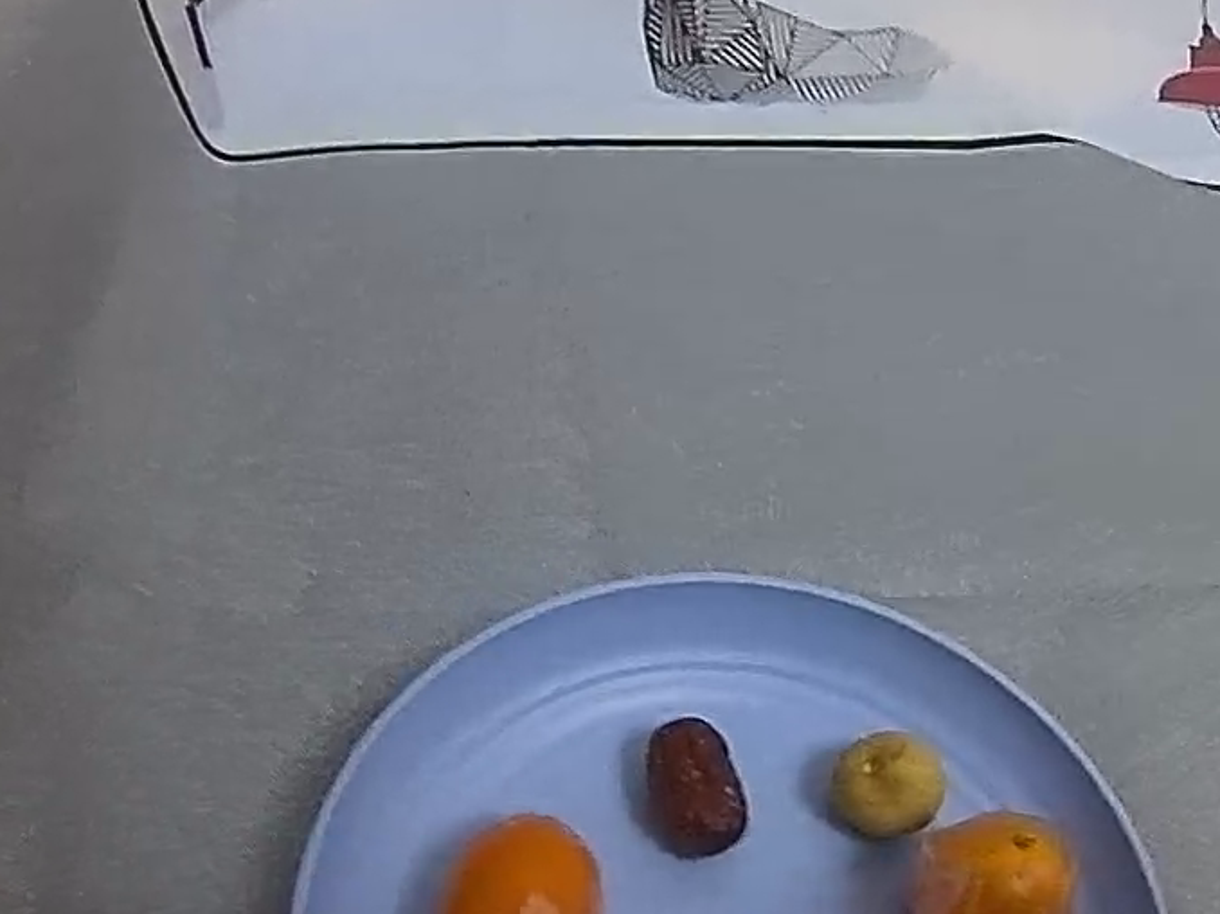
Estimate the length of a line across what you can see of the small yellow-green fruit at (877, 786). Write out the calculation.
True span: about 2.8 cm
Endpoints: (828, 786), (947, 786)
Span in pixels = 947 - 828 = 119 px
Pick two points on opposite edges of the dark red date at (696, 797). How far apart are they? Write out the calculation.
True span: about 3.3 cm
Endpoints: (696, 716), (696, 859)
Span in pixels = 859 - 716 = 143 px
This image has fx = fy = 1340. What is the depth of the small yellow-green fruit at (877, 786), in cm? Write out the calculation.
Depth = focal length * true span / span in pixels = 1340 * 2.8 / 119 = 31.5 cm
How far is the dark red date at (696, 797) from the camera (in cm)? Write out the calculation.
Depth = focal length * true span / span in pixels = 1340 * 3.3 / 143 = 30.9 cm
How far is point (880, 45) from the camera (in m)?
0.516
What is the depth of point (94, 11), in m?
0.345
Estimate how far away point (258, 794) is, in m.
0.306
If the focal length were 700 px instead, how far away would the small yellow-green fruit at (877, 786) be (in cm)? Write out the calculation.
Depth = focal length * true span / span in pixels = 700 * 2.8 / 119 = 16.5 cm
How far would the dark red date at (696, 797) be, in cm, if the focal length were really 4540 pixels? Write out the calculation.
Depth = focal length * true span / span in pixels = 4540 * 3.3 / 143 = 104.8 cm
